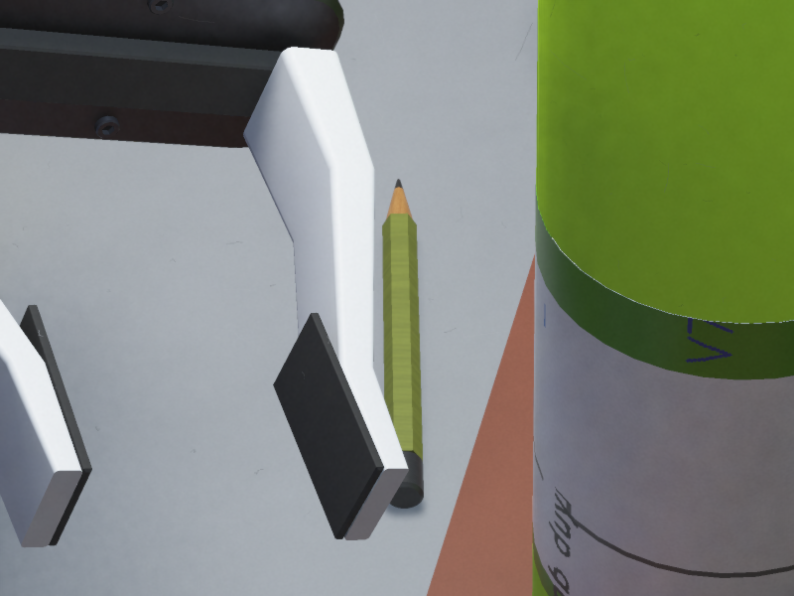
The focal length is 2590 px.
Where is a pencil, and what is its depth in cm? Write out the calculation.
Position in the image: (403, 343)
Opposite edges: (385, 344), (419, 343)
Span in pixels = √((419 - 385)² + (344 - 343)²) = 34 px
Actual span ≈ 1.0 cm
Distance = focal length × actual span / span in pixels = 2590 × 1.0 / 34 = 76.2 cm
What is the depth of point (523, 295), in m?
0.777
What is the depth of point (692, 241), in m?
0.525
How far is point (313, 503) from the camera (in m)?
0.717
